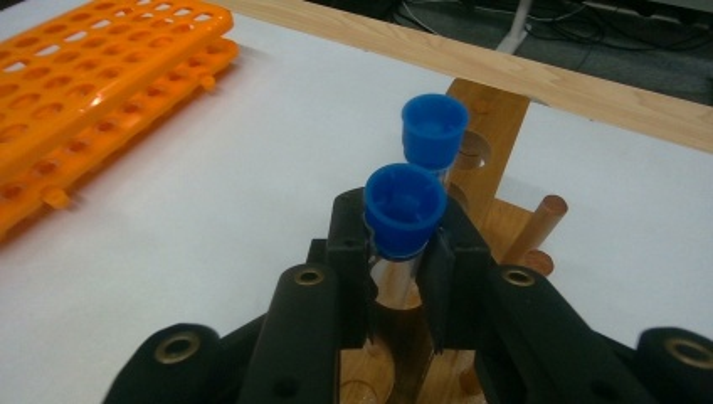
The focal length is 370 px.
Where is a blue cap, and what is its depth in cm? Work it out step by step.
Location: (404, 194)
Opposite edges: (405, 164), (405, 258)
Span in pixels = 258 - 164 = 94 px
True span ≈ 2.2 cm
Depth = focal length × true span / span in pixels = 370 × 2.2 / 94 = 8.7 cm
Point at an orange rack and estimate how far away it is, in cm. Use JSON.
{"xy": [103, 68], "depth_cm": 24.6}
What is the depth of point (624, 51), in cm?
147.1
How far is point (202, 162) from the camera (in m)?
0.257
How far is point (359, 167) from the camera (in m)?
0.252
